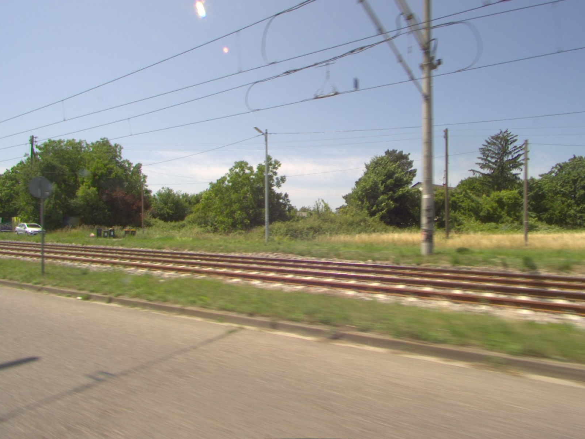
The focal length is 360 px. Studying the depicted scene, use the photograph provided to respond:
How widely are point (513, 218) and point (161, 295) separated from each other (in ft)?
206

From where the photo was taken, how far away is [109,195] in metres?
48.2

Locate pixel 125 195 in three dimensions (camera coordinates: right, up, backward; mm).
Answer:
(-22632, 3139, -50021)

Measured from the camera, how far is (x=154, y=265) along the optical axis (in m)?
11.5

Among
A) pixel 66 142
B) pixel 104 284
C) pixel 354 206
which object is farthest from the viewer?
pixel 66 142

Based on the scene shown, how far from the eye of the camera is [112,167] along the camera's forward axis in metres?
50.1

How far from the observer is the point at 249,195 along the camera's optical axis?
124 feet

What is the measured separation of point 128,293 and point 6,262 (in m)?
8.27

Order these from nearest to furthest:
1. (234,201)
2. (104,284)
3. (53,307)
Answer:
(53,307) → (104,284) → (234,201)

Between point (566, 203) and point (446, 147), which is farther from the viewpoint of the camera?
point (566, 203)

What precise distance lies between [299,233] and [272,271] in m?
19.7

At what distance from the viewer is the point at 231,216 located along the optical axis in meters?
40.5

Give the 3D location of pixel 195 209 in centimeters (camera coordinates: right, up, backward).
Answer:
(-1416, 139, -5357)

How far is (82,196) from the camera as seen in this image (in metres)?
46.4

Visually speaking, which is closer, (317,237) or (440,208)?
(317,237)

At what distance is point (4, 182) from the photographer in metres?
78.4

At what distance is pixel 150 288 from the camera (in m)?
7.43

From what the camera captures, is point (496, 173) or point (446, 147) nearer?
point (446, 147)

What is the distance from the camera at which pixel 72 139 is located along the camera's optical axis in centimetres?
5155

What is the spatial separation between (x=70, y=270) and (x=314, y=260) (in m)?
8.25

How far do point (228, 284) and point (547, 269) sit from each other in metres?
9.48

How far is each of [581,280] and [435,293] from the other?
538cm

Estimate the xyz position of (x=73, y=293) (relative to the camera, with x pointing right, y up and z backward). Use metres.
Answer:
(-4.95, -1.62, -8.32)
